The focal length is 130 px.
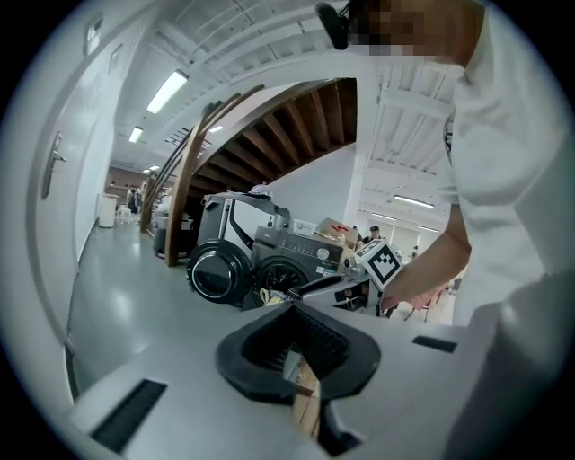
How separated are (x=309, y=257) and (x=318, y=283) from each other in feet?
1.61

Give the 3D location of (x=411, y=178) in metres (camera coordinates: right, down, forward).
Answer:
(2.471, -1.077, 2.108)

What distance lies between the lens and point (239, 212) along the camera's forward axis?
3.737 ft

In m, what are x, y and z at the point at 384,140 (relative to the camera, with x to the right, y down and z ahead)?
(1.494, -1.424, 1.631)

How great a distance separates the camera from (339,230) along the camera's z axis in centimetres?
152.8

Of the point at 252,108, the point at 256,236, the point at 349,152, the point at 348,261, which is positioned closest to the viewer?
the point at 348,261

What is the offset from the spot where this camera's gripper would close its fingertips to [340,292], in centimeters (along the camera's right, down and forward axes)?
(8.3, 5.7, 11.4)

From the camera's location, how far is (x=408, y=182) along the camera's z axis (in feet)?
7.79

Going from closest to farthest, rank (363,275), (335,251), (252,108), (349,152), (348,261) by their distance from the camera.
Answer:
(363,275), (348,261), (335,251), (252,108), (349,152)

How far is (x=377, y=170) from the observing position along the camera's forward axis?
95.51 inches

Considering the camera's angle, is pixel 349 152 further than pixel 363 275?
Yes

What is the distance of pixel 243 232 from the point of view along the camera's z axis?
1.14 m

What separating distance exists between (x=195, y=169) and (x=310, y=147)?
1701mm

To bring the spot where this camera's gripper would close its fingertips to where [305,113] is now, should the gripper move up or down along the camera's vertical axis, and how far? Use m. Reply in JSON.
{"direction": "up", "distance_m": 1.471}

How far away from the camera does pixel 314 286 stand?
281 millimetres

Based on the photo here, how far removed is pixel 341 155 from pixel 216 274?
2428 millimetres

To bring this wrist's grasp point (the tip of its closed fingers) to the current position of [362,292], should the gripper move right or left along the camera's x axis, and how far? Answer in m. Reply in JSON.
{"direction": "right", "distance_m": 0.127}

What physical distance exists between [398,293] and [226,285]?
888mm

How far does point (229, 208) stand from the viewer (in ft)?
3.75

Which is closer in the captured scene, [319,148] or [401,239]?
[319,148]

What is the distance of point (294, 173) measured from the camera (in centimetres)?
232.7

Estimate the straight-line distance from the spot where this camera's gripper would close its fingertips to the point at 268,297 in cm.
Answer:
88.0

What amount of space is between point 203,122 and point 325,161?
196.8cm

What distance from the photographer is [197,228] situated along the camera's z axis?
2.08 meters

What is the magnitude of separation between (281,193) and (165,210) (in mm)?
1897

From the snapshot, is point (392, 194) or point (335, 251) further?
point (392, 194)

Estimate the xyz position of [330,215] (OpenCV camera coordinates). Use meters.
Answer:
(0.657, -0.258, 2.142)
